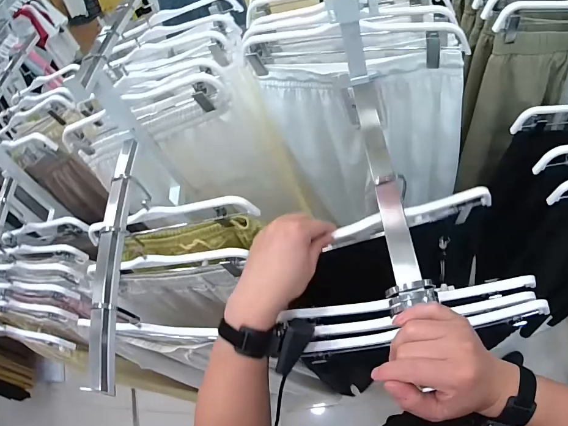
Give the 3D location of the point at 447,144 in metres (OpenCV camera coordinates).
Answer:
(0.299, -0.125, 0.637)

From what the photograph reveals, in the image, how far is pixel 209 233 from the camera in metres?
0.680

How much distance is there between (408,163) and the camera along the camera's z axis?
2.296 ft

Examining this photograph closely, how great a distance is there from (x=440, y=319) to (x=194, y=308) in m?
0.533

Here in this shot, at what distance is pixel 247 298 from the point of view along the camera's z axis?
40.7cm

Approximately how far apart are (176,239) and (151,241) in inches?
2.14

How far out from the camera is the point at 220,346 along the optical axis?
0.410 m

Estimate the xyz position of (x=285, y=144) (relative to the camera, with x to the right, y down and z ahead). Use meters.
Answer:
(0.002, -0.134, 0.739)

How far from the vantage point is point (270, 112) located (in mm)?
676

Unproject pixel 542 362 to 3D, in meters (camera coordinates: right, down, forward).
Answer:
(0.984, 0.642, 1.160)

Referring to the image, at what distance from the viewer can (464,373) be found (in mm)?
260

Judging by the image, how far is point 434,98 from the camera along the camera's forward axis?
56.3 cm

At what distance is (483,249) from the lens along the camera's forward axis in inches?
35.15

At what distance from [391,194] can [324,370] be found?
0.540 metres

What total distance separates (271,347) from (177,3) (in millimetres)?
1697

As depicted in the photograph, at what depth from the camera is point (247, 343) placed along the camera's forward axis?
394mm

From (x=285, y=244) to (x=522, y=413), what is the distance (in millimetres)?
310
